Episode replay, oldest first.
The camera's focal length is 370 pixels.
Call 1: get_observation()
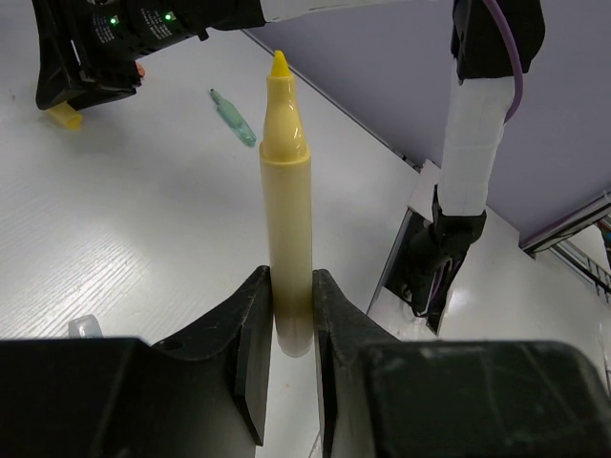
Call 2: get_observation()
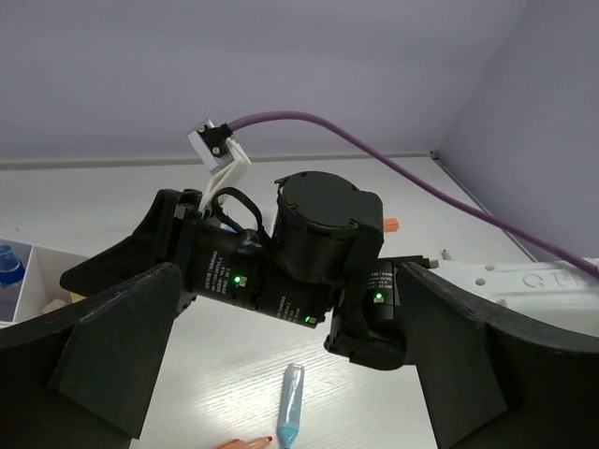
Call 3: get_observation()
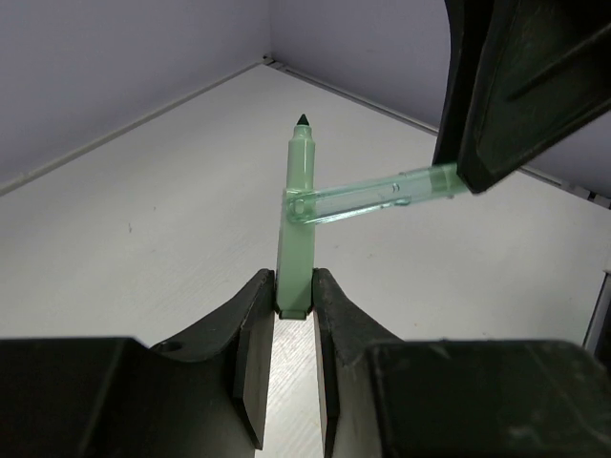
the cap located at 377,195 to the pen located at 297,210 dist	3.2 centimeters
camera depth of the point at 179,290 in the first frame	40.2 centimeters
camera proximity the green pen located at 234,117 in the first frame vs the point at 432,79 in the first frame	The green pen located at 234,117 in the first frame
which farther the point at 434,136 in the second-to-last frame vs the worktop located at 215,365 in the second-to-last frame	The point at 434,136 in the second-to-last frame
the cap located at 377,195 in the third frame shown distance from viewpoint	14.3 centimeters
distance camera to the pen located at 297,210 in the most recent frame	13.5 centimeters
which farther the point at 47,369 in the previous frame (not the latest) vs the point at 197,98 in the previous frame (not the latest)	The point at 197,98 in the previous frame (not the latest)
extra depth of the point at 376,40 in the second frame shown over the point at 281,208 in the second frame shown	50.6 centimeters
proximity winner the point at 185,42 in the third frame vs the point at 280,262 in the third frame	The point at 280,262 in the third frame
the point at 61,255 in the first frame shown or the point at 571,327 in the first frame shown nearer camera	The point at 61,255 in the first frame shown
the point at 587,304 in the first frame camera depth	82.7 centimeters
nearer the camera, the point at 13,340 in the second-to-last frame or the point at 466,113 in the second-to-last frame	The point at 13,340 in the second-to-last frame
